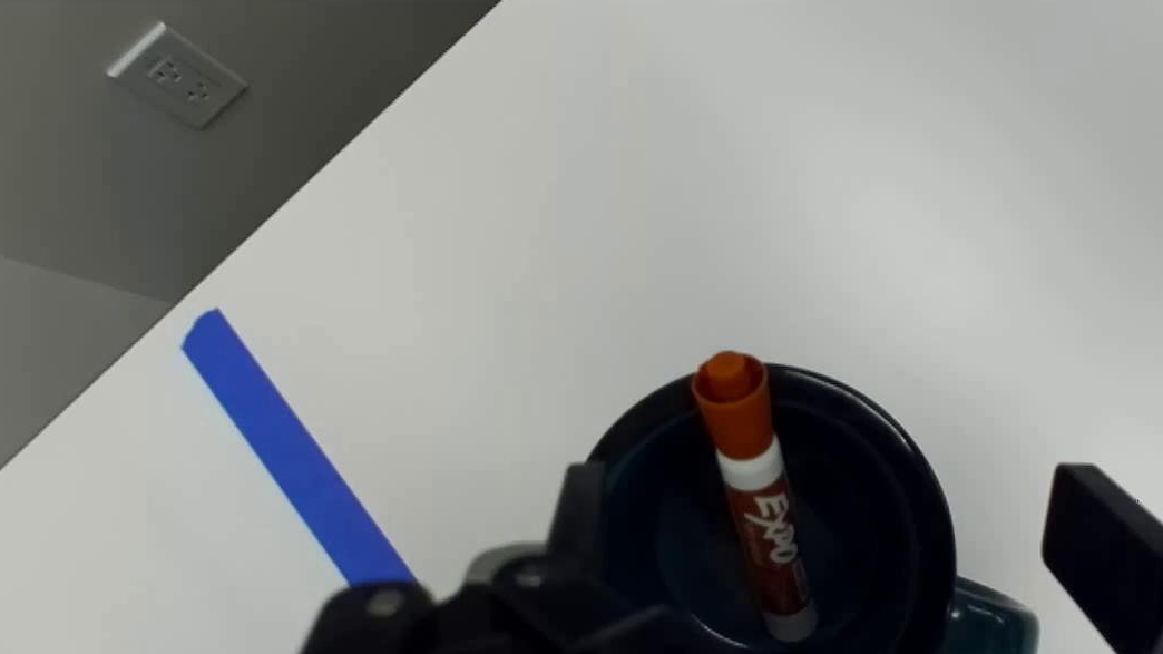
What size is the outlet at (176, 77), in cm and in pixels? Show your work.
True size ≈ 10.2 cm
Edge pixels: (132, 47), (221, 109)
Size in the image = √((221 - 132)² + (109 - 47)²) = 108 px
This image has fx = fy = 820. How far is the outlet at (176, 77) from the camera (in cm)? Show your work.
Depth = focal length × true size / size in the image = 820 × 10.2 / 108 = 77.4 cm
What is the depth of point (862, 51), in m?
0.31
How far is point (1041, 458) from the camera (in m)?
0.28
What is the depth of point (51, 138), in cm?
74.4
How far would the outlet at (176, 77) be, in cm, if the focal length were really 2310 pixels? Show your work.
Depth = focal length × true size / size in the image = 2310 × 10.2 / 108 = 218.2 cm
